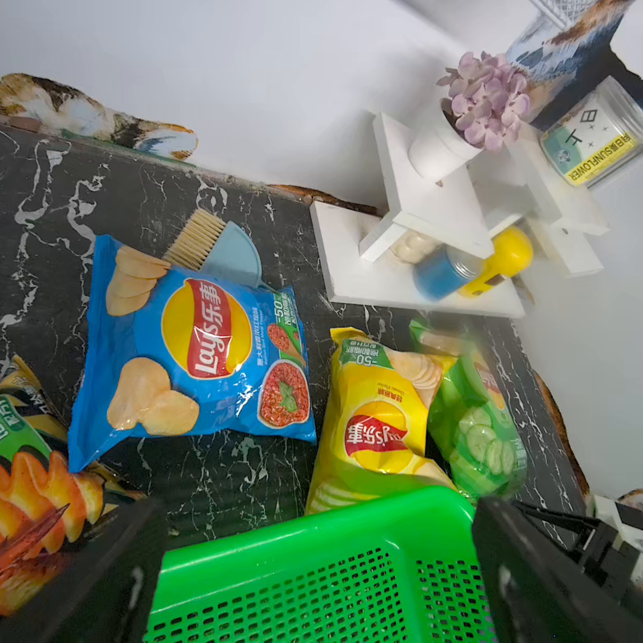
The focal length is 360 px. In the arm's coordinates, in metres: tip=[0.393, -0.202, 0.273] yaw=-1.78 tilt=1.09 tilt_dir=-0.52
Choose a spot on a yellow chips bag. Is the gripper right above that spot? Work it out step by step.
Yellow chips bag: at (372, 463)
Where the gripper would land: (154, 534)
Error right in the image ≈ 0.168 m
Error up in the image ≈ 0.055 m
Image right, in the arm's axes = (cos(yaw), sin(yaw)) = (cos(-1.78), sin(-1.78)) = (-0.208, -0.978)
Image up, in the arm's axes = (-sin(yaw), cos(yaw)) = (0.978, -0.208)
Move = error right × image right + error up × image up = 0.168 × (-0.208, -0.978) + 0.055 × (0.978, -0.208) = (0.019, -0.176) m
Goal = tip + move = (0.393, -0.202) + (0.019, -0.176) = (0.412, -0.378) m
Distance to move = √(0.019² + (-0.176)²) = 0.177 m
Lined up (within 0.02 m)? 0.177 ≥ 0.02, so no
